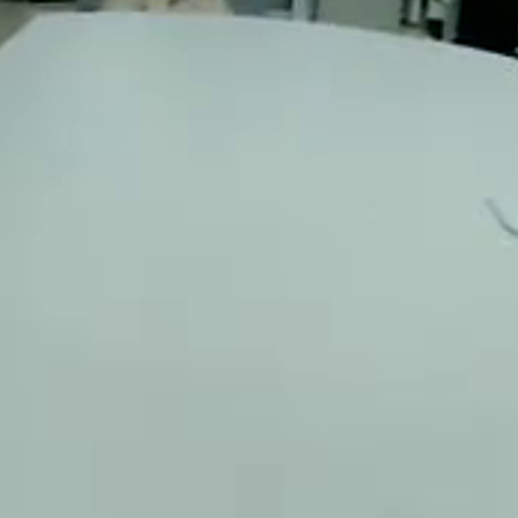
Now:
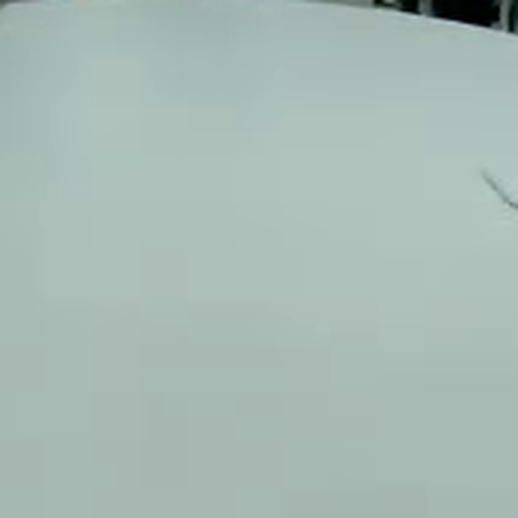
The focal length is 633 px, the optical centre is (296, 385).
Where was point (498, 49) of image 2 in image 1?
[517, 78]
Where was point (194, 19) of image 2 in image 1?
[218, 38]
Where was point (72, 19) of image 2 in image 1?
[99, 34]
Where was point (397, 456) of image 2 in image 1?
[390, 469]
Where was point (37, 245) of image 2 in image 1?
[61, 257]
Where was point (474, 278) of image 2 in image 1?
[475, 304]
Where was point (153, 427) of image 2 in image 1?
[164, 432]
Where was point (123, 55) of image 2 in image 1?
[149, 73]
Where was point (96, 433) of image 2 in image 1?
[111, 435]
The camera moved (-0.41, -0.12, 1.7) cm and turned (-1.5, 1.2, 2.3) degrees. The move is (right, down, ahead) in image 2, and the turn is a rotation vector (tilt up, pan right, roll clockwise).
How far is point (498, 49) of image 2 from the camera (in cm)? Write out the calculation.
In image 1: (517, 78)
Lens distortion: too large to triangulate
Estimated depth ≈ 74.7 cm
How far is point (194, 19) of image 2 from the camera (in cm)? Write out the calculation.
In image 1: (218, 38)
Lens distortion: too large to triangulate
Estimated depth ≈ 63.2 cm
